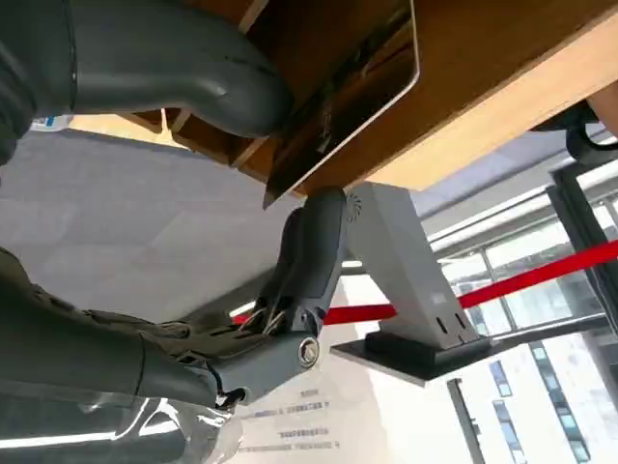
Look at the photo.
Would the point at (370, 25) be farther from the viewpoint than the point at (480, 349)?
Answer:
No
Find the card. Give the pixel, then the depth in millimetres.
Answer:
(351, 92), 102 millimeters
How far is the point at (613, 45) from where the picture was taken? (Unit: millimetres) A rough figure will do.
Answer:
368 millimeters
